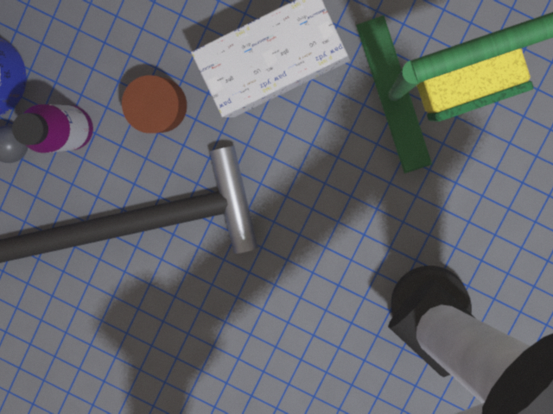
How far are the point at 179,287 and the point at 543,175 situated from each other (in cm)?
40.2

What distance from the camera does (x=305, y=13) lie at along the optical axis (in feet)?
2.610

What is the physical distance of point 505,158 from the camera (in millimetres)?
860

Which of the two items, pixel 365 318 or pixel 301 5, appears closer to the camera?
pixel 301 5

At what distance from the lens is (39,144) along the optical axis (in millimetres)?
813

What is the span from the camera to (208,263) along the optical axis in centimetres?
90.7

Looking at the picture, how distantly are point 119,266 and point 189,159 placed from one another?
0.140 m

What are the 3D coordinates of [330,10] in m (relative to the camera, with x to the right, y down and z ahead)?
(0.056, -0.203, 0.865)

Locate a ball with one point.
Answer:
[6, 146]

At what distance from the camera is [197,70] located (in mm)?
887

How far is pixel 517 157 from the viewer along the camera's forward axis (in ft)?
2.816

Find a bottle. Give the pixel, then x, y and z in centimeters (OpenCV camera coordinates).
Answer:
[53,128], at (-21.4, -7.6, 81.3)

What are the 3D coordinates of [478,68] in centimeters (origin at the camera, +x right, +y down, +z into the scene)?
(12.6, -8.7, 52.1)

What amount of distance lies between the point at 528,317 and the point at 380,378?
0.169 m

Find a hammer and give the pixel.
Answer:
(126, 223)

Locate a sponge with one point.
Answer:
[475,86]

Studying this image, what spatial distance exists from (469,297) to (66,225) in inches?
16.88

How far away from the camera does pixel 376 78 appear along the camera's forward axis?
85.5 cm

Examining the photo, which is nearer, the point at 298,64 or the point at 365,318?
the point at 298,64

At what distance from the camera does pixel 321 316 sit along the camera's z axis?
0.899 m

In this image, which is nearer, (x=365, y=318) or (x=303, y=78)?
(x=303, y=78)
